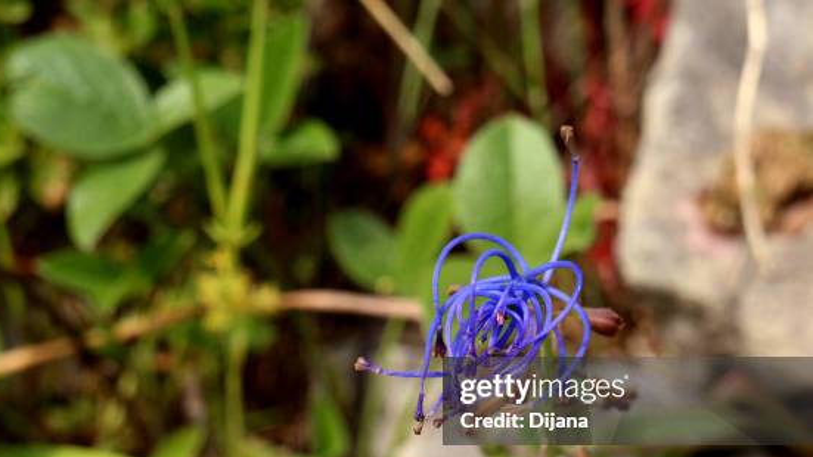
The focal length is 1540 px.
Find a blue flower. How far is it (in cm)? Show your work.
Location: (500, 311)
Edge pixels: (415, 409), (577, 187)
Size in the image = √((577 - 415)² + (409 - 187)²) = 275 px
Physical size ≈ 5.3 cm
Depth = focal length × physical size / size in the image = 1540 × 5.3 / 275 = 29.7 cm
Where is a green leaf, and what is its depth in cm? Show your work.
Location: (512, 186)
Edge pixels: (493, 121), (533, 264)
Size in the image = √((533 - 493)² + (264 - 121)²) = 148 px
Physical size ≈ 3.5 cm
Depth = focal length × physical size / size in the image = 1540 × 3.5 / 148 = 36.4 cm
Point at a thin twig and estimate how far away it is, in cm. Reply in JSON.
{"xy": [177, 316], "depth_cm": 42.9}
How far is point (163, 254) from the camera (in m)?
0.42
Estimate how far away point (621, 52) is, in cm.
48.2
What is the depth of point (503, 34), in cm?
49.9
